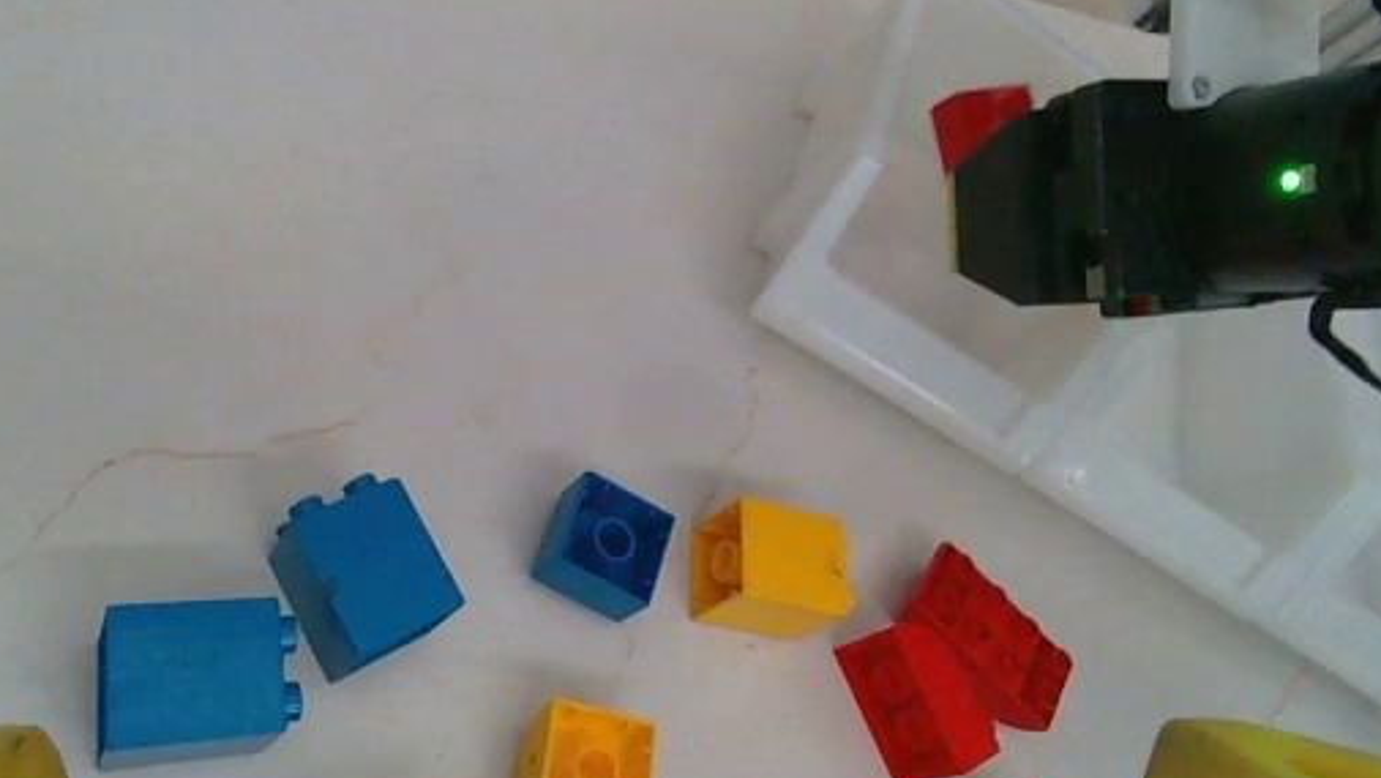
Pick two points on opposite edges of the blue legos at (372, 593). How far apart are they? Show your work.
Real size ≈ 4.1 cm
Endpoints: (326, 500), (399, 647)
Apparent size = √((399 - 326)² + (647 - 500)²) = 164 px
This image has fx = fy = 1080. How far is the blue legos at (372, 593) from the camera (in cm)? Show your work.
Depth = focal length · real size / apparent size = 1080 · 4.1 / 164 = 27.0 cm
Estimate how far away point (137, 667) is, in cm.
23.5
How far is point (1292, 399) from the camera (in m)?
0.45
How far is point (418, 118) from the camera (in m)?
0.38
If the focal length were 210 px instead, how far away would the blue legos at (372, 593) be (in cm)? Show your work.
Depth = focal length · real size / apparent size = 210 · 4.1 / 164 = 5.2 cm
